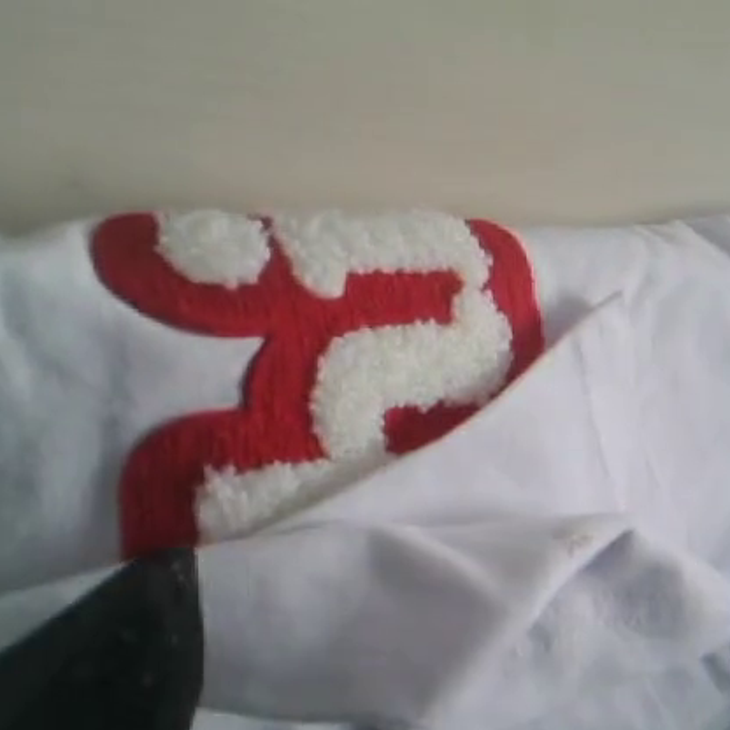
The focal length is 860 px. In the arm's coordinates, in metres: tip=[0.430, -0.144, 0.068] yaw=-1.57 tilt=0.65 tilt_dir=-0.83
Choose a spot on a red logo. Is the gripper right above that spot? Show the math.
Red logo: at (322, 358)
Going straight down, the gripper lands at: (364, 571)
Gap right in the picture ≈ -0.007 m
Gap up in the picture ≈ 0.038 m
Picture right, in the arm's axes = (cos(yaw), sin(yaw)) = (cos(-1.57), sin(-1.57)) = (0.001, -1.000)
Picture up, in the arm's axes = (-sin(yaw), cos(yaw)) = (1.000, 0.001)
Move = gap right · picture right + gap up · picture up = -0.007 · (0.001, -1.000) + 0.038 · (1.000, 0.001) = (0.038, 0.007) m
Goal = tip + move = (0.430, -0.144) + (0.038, 0.007) = (0.468, -0.137) m
Length of the move = √(0.038² + 0.007²) = 0.039 m
Lined up (within 0.02 m)? 0.039 ≥ 0.02, so no
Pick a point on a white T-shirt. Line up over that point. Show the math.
White T-shirt: at (488, 613)
Going straight down, the gripper lands at: (364, 571)
Gap right in the picture ≈ 0.023 m
Gap up in the picture ≈ -0.009 m
Picture right, in the arm's axes = (cos(yaw), sin(yaw)) = (cos(-1.57), sin(-1.57)) = (0.001, -1.000)
Picture up, in the arm's axes = (-sin(yaw), cos(yaw)) = (1.000, 0.001)
Move = gap right · picture right + gap up · picture up = 0.023 · (0.001, -1.000) + (-0.009) · (1.000, 0.001) = (-0.009, -0.023) m
Goal = tip + move = (0.430, -0.144) + (-0.009, -0.023) = (0.421, -0.167) m
Length of the move = √((-0.009)² + (-0.023)²) = 0.025 m
Lined up to begin with (within 0.02 m)? 0.025 ≥ 0.02, so no
